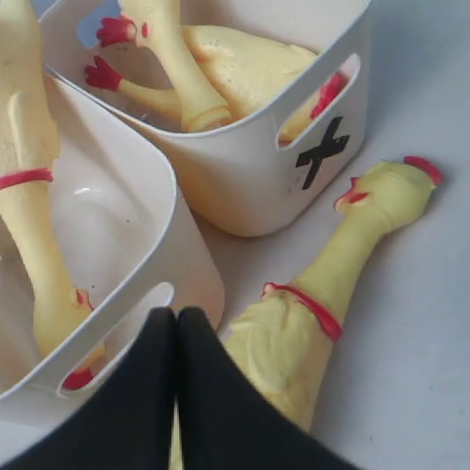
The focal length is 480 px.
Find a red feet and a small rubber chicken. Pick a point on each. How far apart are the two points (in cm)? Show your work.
Red feet: at (103, 77), depth: about 43.4 cm
Small rubber chicken: at (279, 343), depth: about 25.9 cm
Offset in the image plane: about 22.5 cm
Depth offset = 43.4 - 25.9 = 17.5 cm
Total distance = sqrt(offset in the image plane^2 + depth offset^2) = sqrt(22.5^2 + 17.5^2) = 28.5 cm
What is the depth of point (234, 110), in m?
0.394
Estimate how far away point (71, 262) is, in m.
0.434
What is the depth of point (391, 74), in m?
0.431
